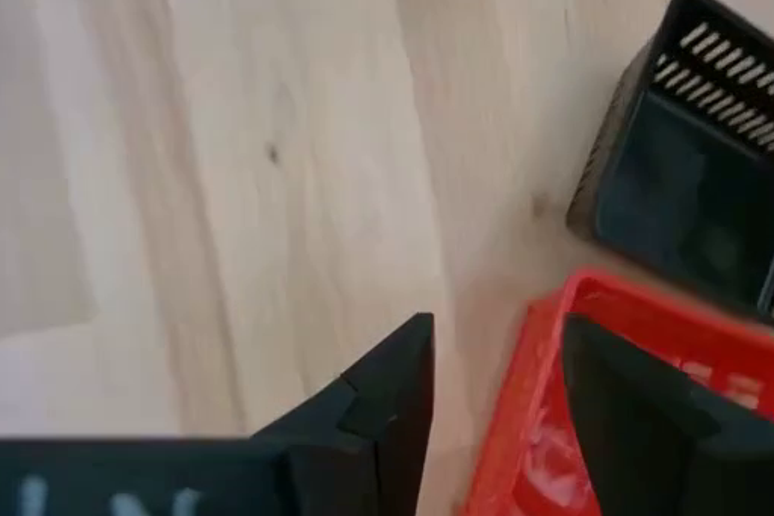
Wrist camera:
1. How far does the hand need to go straight ahead to be even with the black basket located at (752, 189)?
16.9 cm.
2. Does pointing the jaws straight at the red basket located at (531, 492) require an upward or a downward shift in the gripper camera image?
Down.
3. How far is it, along the gripper's heading, from the fingertips to the red basket located at (531, 492)?
8.4 cm.
